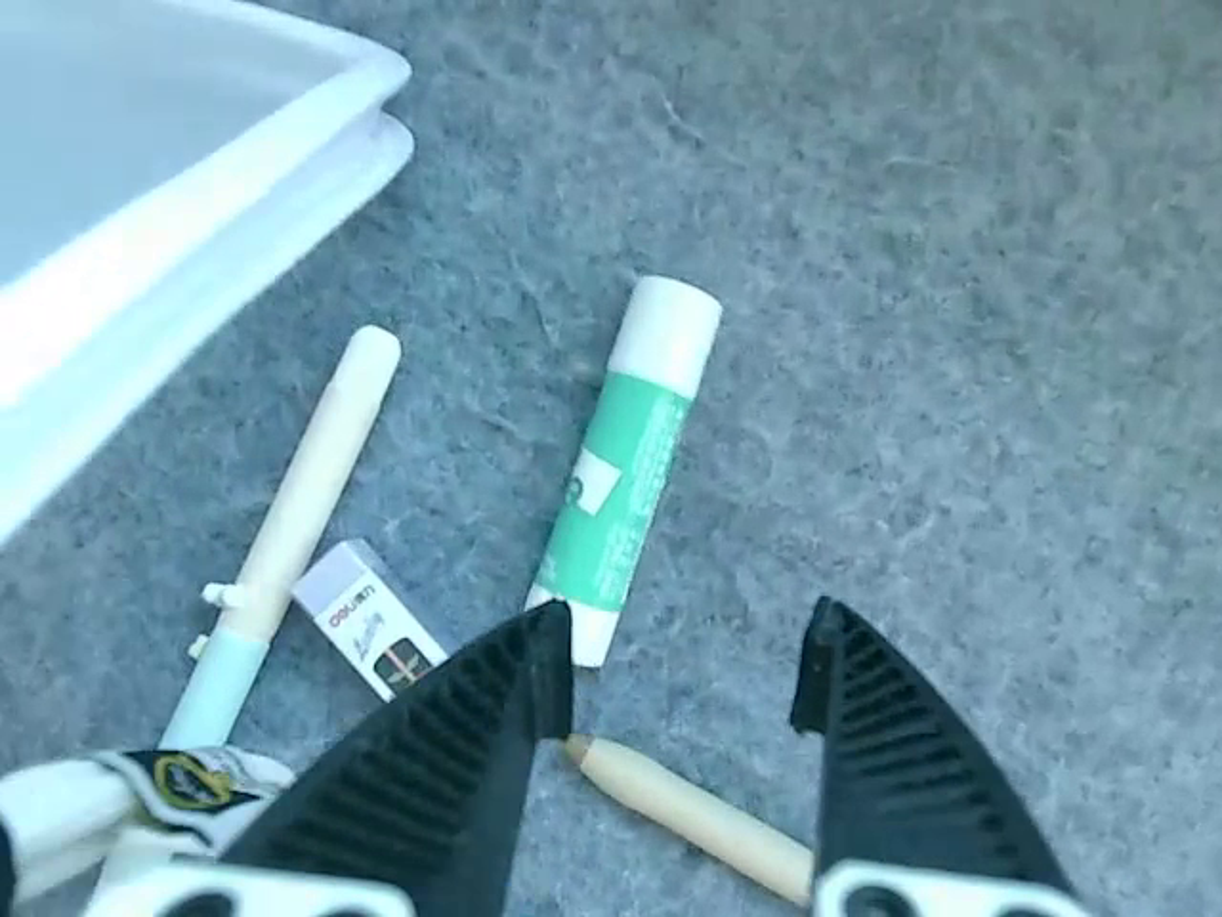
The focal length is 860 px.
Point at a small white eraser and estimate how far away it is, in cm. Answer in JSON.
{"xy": [365, 619], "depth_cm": 18.0}
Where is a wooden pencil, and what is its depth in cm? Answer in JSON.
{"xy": [697, 812], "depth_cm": 18.6}
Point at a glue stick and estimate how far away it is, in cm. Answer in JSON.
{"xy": [621, 480], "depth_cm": 17.8}
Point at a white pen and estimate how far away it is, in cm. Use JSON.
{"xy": [289, 518], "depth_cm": 18.6}
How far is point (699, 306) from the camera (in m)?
0.183
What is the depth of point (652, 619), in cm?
19.6
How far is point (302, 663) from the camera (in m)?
0.194
